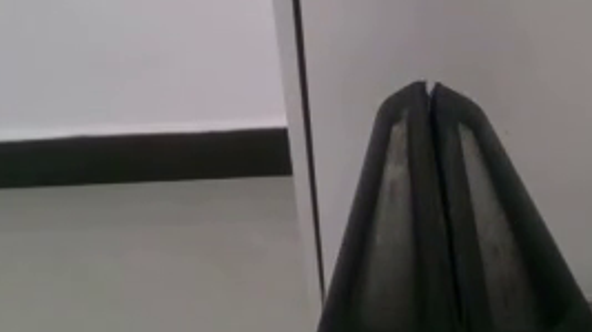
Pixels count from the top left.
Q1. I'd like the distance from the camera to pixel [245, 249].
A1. The camera is 57.2 centimeters from pixel [245, 249].

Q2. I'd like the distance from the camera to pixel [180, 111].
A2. The camera is 56.7 centimeters from pixel [180, 111].

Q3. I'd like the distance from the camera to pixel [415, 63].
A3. The camera is 27.0 centimeters from pixel [415, 63].

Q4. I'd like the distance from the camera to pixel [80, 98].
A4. The camera is 56.0 centimeters from pixel [80, 98].

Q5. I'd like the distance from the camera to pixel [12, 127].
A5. The camera is 58.0 centimeters from pixel [12, 127].

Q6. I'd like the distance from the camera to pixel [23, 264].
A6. The camera is 58.4 centimeters from pixel [23, 264].

